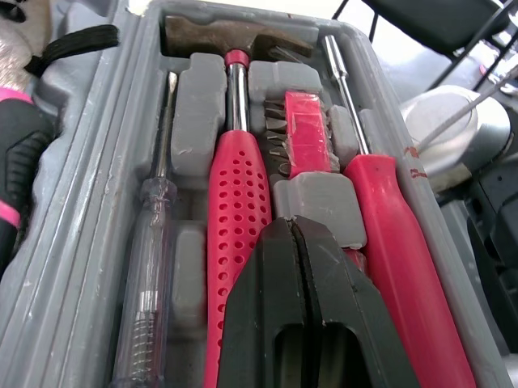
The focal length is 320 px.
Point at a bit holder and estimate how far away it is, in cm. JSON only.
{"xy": [308, 129], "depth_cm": 12.6}
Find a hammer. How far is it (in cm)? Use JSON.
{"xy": [235, 36], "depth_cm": 15.0}
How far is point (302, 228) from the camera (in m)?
0.087
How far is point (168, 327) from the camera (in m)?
0.087
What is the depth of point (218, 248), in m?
0.095
